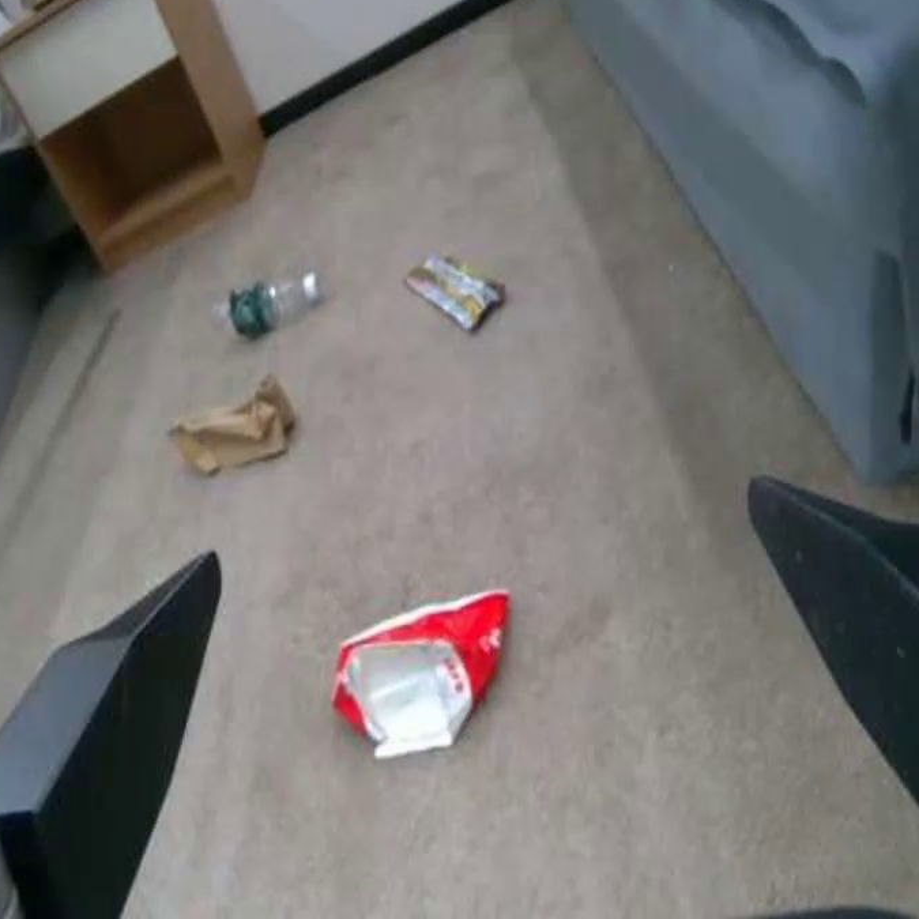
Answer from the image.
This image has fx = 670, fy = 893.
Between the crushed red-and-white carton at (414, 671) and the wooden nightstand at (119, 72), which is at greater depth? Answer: wooden nightstand
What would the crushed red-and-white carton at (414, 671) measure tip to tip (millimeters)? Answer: 142
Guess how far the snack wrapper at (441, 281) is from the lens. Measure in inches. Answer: 38.1
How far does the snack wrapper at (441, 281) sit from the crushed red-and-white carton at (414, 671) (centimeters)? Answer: 52.1
